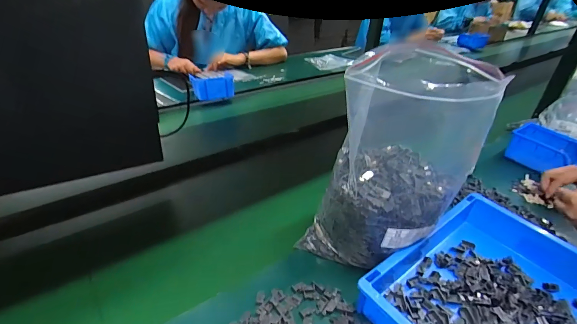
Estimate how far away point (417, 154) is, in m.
0.370
